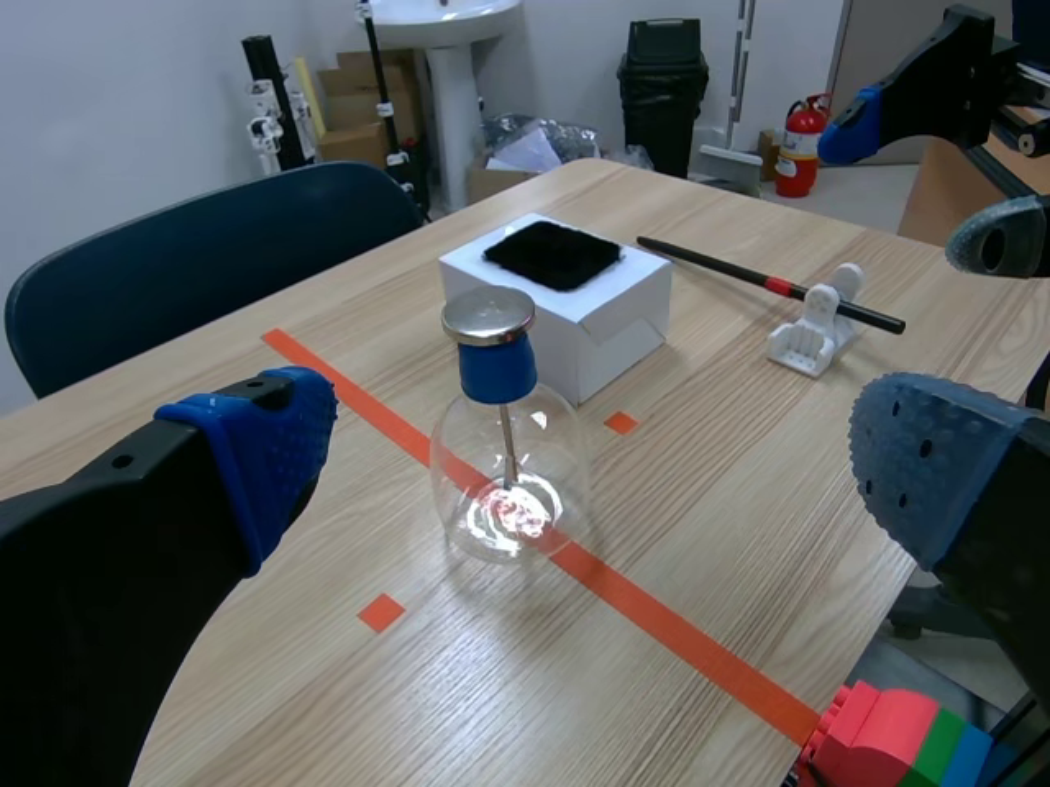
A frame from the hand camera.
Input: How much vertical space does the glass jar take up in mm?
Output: 157 mm.
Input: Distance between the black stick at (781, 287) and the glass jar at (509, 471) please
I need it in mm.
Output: 351 mm.
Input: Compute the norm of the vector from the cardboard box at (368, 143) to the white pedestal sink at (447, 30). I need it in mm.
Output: 474 mm.
